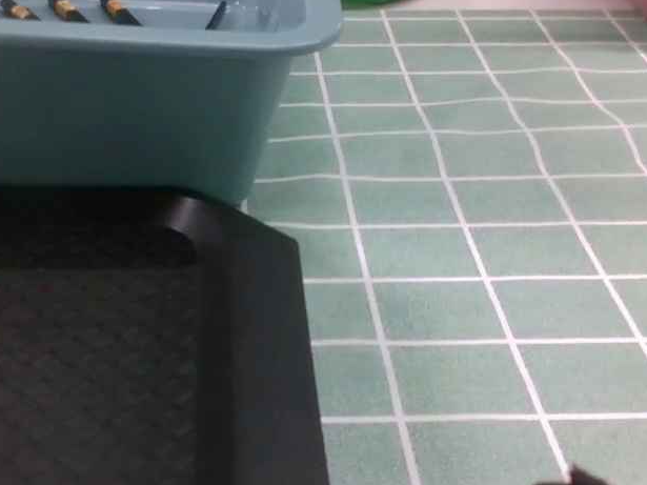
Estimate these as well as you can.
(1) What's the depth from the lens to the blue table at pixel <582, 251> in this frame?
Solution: 16.1 in
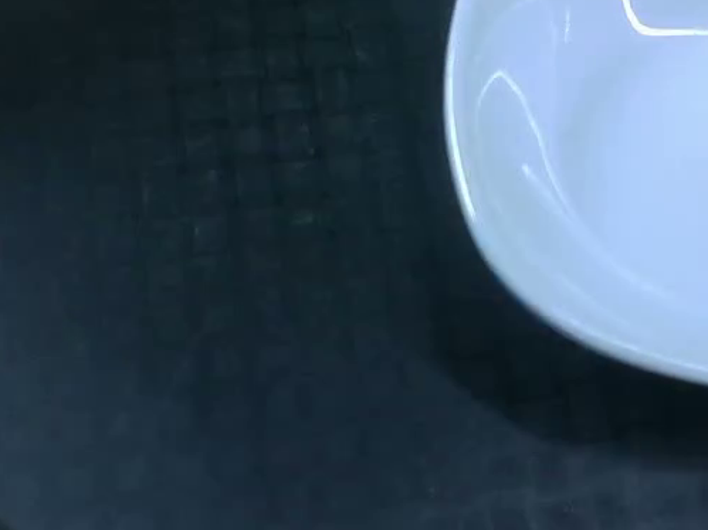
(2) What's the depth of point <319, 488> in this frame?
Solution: 10.3 in
